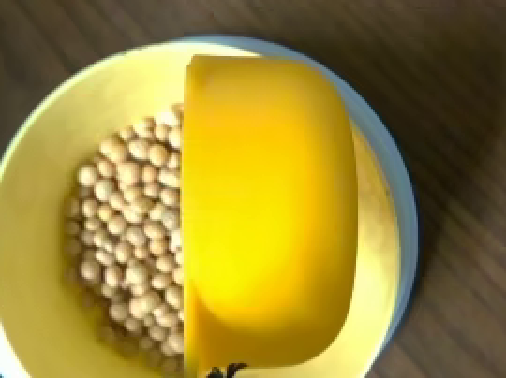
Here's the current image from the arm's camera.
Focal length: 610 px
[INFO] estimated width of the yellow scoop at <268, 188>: 32 millimetres.
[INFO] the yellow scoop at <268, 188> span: 58 millimetres.
